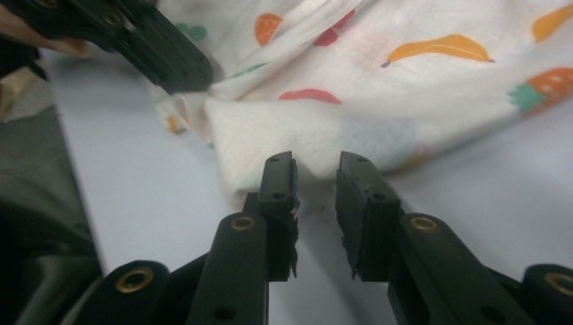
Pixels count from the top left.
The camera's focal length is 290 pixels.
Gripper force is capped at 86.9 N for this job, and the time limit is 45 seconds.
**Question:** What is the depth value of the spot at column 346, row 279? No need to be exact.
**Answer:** 11 cm.

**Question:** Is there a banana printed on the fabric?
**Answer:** Yes, a yellow banana is printed on it.

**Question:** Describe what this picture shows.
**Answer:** Black gripper jaws are positioned near a white, fruit-patterned cloth lying on a pale surface, with another black gripper at the upper left.

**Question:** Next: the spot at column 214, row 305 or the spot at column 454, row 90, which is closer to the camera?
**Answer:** The spot at column 214, row 305.

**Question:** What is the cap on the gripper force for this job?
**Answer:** 86.9 N

